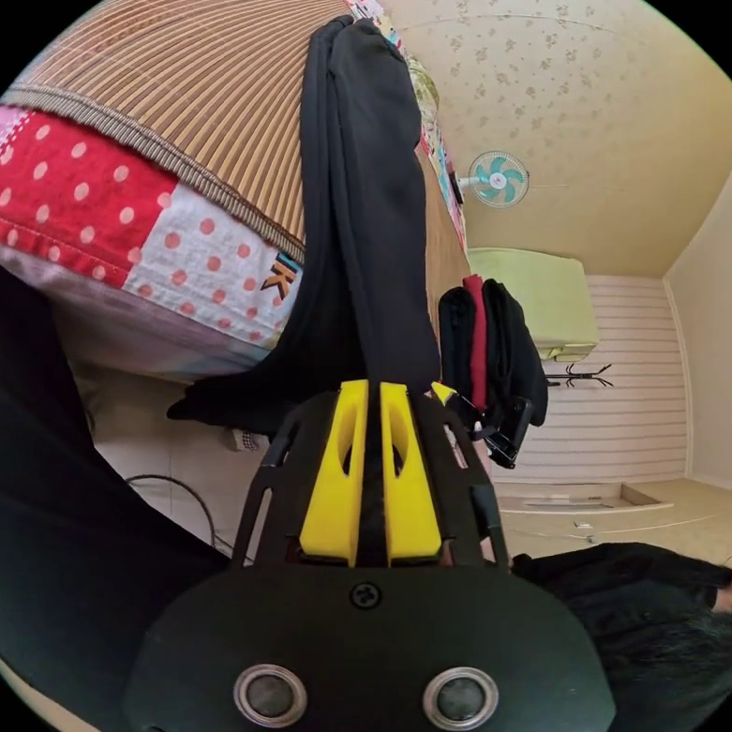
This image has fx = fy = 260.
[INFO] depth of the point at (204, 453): 25 inches.
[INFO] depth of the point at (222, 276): 5 inches.
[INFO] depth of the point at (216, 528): 25 inches.
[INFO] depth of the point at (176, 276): 4 inches.
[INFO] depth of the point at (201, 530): 23 inches.
